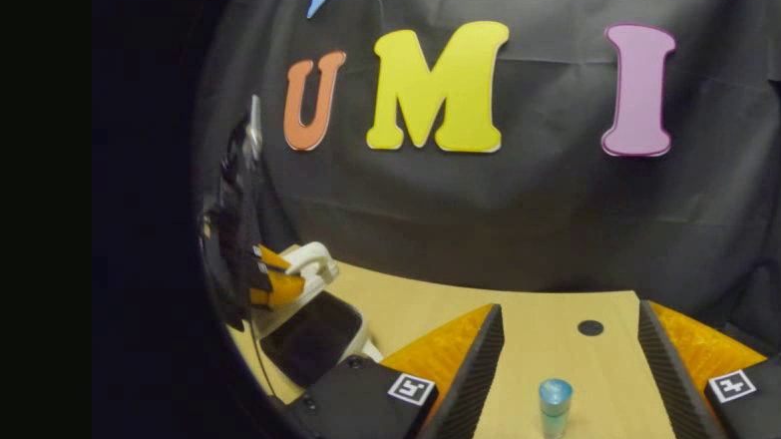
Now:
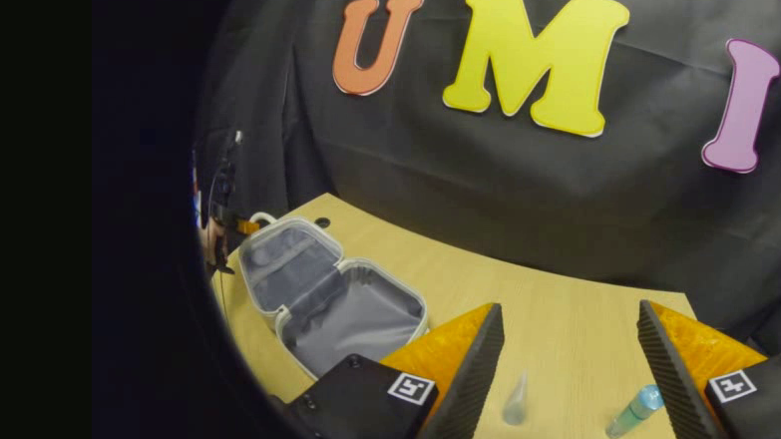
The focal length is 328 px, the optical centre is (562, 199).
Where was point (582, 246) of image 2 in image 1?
[515, 258]
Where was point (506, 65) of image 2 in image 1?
[410, 101]
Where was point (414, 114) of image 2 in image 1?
[348, 159]
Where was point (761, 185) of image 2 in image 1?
[686, 164]
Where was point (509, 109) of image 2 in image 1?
[418, 140]
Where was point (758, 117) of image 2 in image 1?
[659, 95]
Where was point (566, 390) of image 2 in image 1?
[509, 395]
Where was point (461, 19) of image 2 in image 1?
[373, 68]
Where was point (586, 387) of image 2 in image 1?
[531, 391]
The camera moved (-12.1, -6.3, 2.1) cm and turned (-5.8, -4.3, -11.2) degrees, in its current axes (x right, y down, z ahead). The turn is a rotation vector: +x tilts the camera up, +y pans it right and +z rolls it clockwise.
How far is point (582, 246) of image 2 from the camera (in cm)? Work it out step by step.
Same point in image 1: (515, 258)
Lens distortion: too large to triangulate
Depth ~ 76.1 cm
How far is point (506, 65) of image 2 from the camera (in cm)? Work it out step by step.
Same point in image 1: (410, 101)
Lens distortion: too large to triangulate
Depth ~ 65.9 cm
